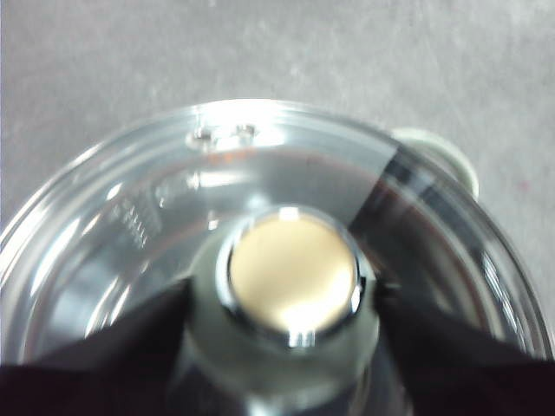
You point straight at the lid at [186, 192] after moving 2 in to the left and 0 in up.
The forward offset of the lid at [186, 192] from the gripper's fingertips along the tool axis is 4 in.
